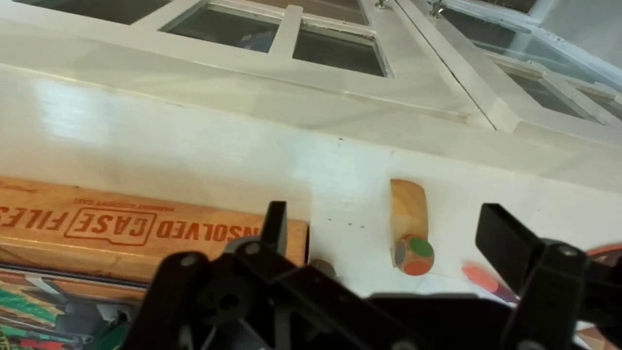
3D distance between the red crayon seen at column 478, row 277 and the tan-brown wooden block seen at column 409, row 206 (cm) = 11.1
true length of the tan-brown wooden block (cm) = 6.2
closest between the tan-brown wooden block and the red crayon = tan-brown wooden block
